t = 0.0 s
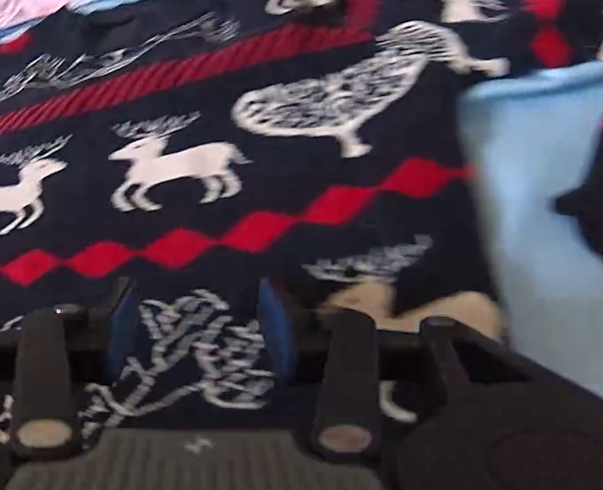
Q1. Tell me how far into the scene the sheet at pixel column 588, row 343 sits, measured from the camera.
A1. 16.1 centimeters

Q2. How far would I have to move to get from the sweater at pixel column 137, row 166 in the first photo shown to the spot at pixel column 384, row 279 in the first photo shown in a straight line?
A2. 13.0 centimeters

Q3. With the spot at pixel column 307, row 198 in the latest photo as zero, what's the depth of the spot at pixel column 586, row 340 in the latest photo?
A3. -4.6 centimeters

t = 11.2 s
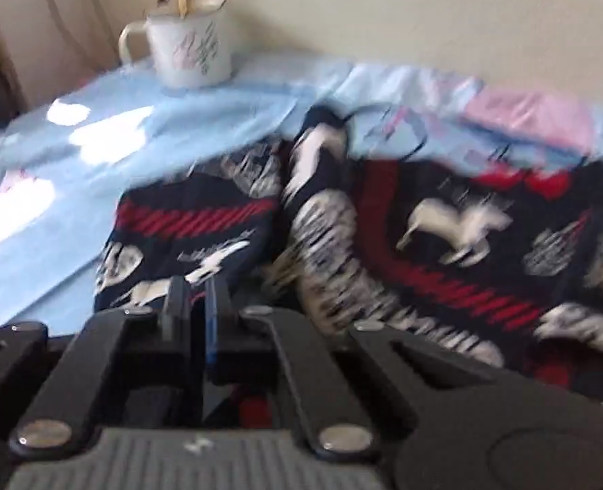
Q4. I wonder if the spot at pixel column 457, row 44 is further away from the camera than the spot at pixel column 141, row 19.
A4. no

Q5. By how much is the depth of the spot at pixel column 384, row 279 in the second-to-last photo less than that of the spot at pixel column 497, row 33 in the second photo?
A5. 20.1 centimeters

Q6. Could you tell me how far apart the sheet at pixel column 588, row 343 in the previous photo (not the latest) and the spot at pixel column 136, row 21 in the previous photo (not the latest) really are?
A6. 34.3 centimeters

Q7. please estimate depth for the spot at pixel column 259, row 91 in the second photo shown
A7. 44.0 centimeters

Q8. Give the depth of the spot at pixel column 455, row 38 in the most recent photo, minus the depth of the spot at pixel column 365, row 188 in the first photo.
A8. 20.3 centimeters

